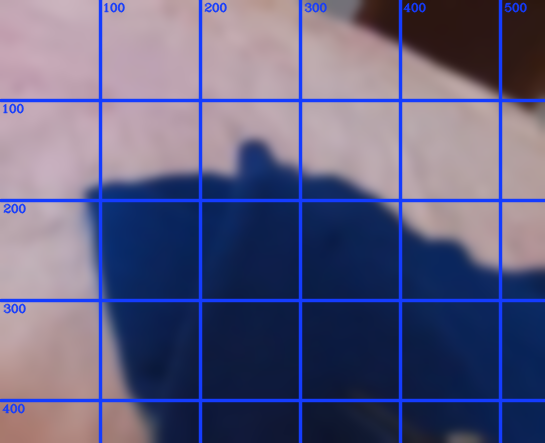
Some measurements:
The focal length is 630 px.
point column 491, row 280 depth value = 38 centimetres
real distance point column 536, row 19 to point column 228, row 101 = 247 centimetres
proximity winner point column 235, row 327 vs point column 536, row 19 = point column 235, row 327
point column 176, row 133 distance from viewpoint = 34 centimetres
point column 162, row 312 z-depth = 22 centimetres
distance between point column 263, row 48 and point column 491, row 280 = 27 centimetres
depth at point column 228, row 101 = 40 centimetres
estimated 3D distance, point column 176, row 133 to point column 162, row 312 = 14 centimetres
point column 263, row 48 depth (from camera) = 52 centimetres
